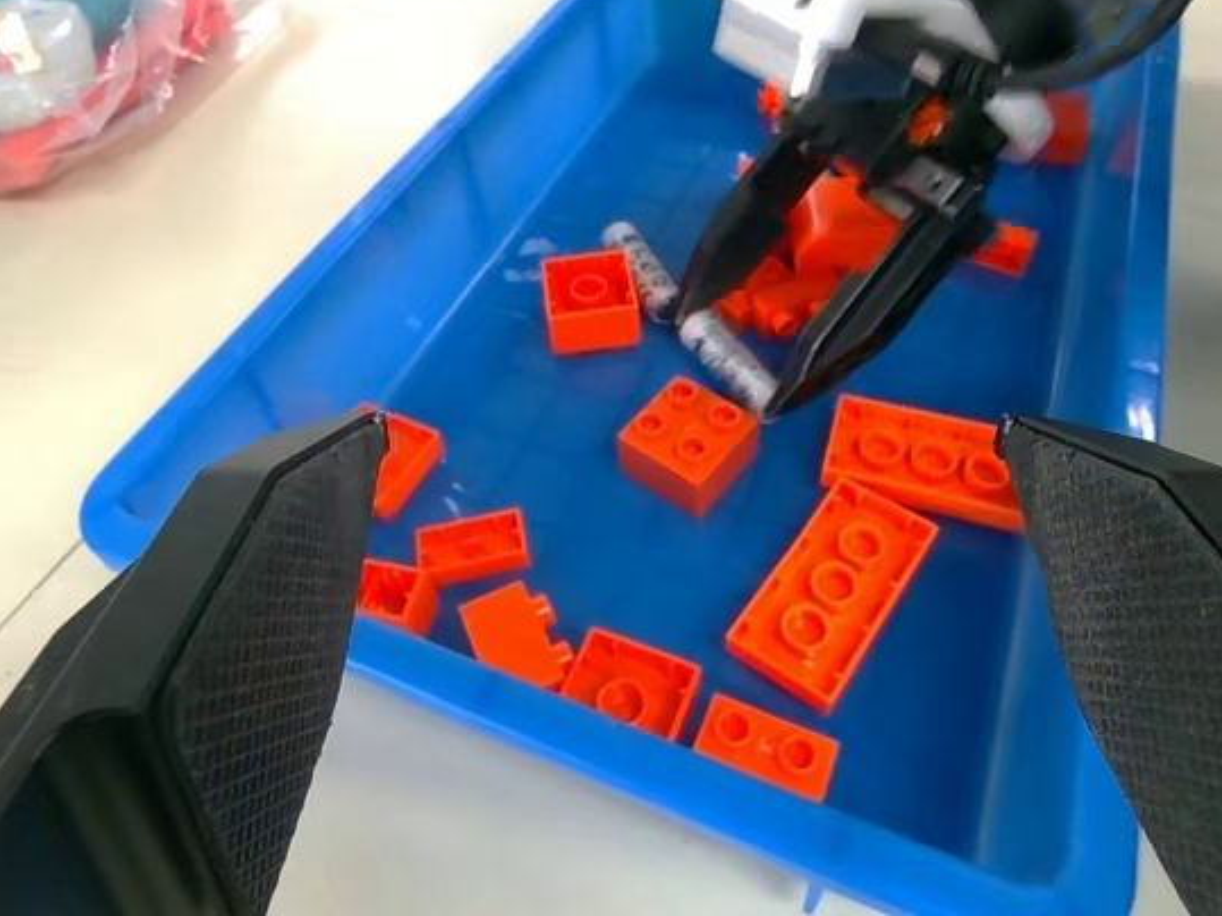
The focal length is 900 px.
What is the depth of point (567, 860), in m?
0.202
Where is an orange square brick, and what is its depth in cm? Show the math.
Location: (690, 440)
Edge pixels: (640, 414), (738, 474)
Size in pixels = √((738 − 640)² + (474 − 414)²) = 115 px
Physical size ≈ 3.3 cm
Distance = focal length × physical size / size in pixels = 900 × 3.3 / 115 = 25.8 cm
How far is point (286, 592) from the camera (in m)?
0.073
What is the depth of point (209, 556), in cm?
6.6
